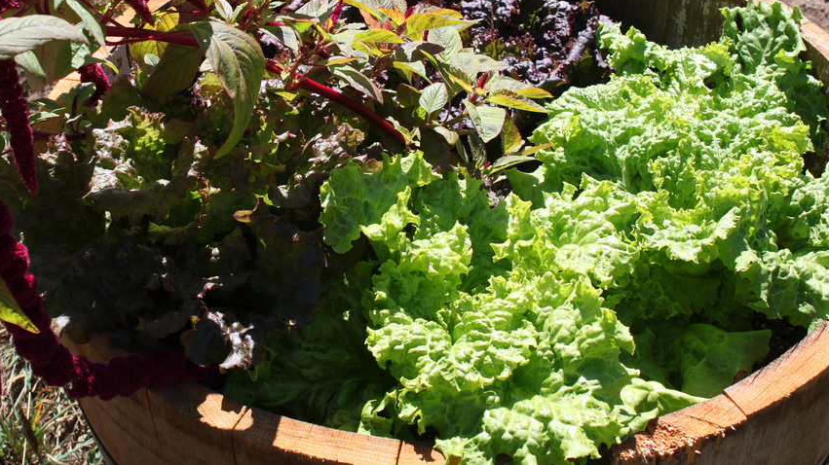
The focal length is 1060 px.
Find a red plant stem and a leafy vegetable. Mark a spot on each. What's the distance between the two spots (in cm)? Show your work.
Red plant stem: pixel (342, 101), depth ≈ 100.3 cm
Leafy vegetable: pixel (539, 29), depth ≈ 136.7 cm
Offset in the image plane ≈ 27.2 cm
Depth offset = 136.7 - 100.3 = 36.4 cm
Straight-line distance = √(offset in the image plane² + depth offset²) = √(27.2² + 36.4²) = 45.4 cm
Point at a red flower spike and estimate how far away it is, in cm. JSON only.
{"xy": [16, 119], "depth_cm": 76.2}
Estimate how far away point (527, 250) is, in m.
1.03
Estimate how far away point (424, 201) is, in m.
1.02
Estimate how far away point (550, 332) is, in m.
0.92
